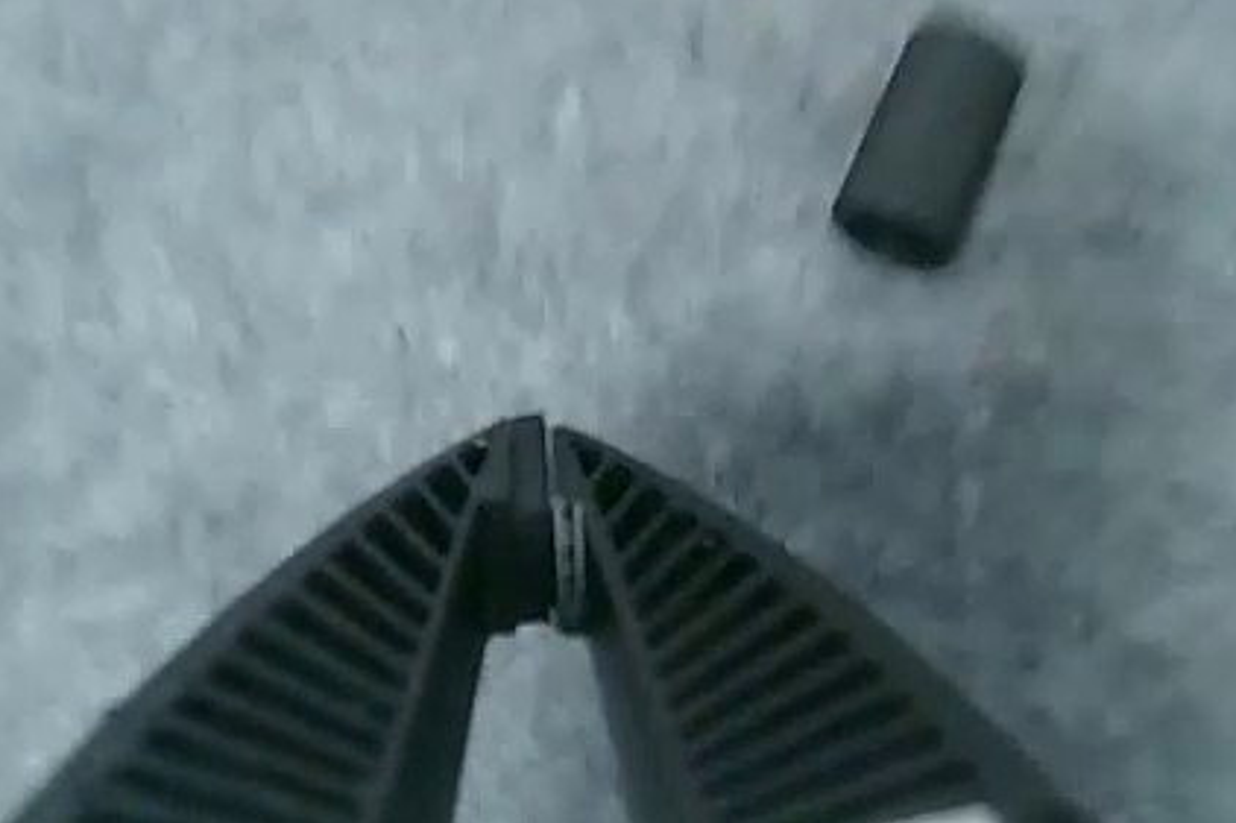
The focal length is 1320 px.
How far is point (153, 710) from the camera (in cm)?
8.5
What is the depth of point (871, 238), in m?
0.188
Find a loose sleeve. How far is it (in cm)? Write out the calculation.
Position in the image: (927, 142)
Edges: (885, 255), (978, 28)
Apparent size = sqrt((978 - 885)**2 + (255 - 28)**2) = 245 px
Actual size ~ 3.5 cm
Distance = focal length * actual size / apparent size = 1320 * 3.5 / 245 = 18.9 cm
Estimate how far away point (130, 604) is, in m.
0.176
